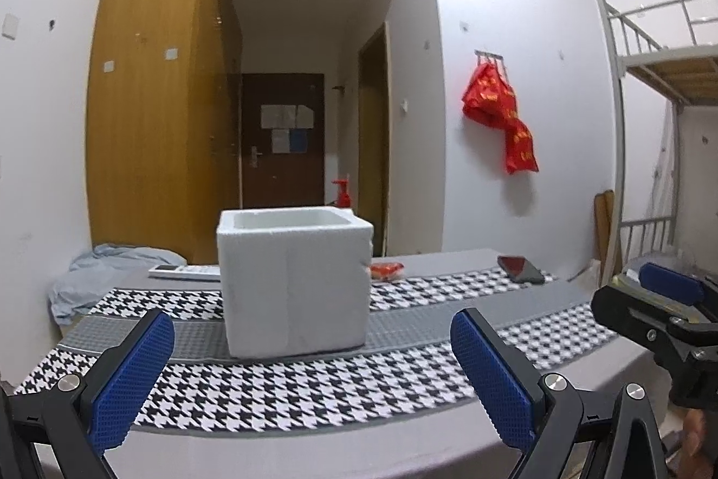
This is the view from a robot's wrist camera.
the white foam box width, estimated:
0.174 meters
